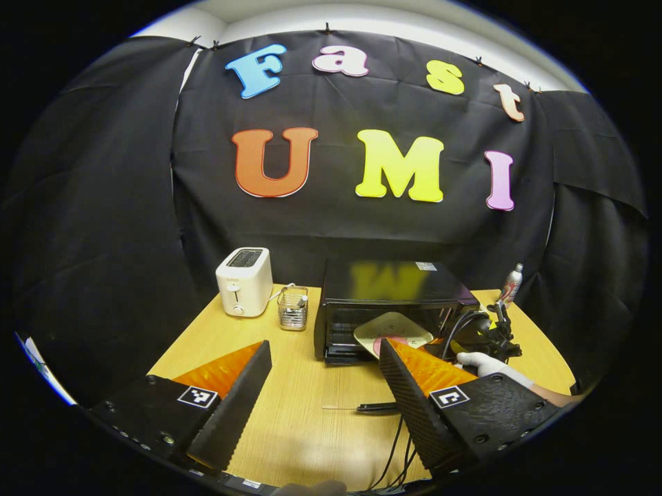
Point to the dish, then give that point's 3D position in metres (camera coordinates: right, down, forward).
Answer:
(393,328), at (0.130, 0.188, 0.416)

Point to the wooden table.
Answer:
(277,420)

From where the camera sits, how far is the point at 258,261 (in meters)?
0.547

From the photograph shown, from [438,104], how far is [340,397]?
1078mm

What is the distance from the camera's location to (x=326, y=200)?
0.713 metres

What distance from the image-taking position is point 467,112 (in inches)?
24.14

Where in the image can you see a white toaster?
[244,280]

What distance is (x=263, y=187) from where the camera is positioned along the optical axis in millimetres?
695

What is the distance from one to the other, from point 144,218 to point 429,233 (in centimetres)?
99.0

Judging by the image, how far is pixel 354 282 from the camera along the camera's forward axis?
1.351ft

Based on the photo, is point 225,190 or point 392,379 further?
point 225,190

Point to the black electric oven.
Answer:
[394, 293]

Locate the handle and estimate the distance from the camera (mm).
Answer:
(378, 407), 273 mm

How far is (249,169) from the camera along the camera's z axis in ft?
2.217

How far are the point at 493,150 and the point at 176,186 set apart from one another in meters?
1.286

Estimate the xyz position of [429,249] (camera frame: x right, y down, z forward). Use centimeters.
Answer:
(36.2, 0.5, 75.6)

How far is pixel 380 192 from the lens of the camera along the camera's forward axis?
708 millimetres

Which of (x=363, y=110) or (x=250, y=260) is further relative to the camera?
(x=363, y=110)

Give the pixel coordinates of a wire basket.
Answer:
(292, 308)

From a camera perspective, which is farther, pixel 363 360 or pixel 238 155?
pixel 238 155

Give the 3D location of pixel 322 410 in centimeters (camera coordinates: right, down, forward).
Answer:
(-1.5, 31.8, 28.2)

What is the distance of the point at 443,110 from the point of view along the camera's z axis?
0.620m

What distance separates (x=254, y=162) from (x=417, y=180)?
56.6cm
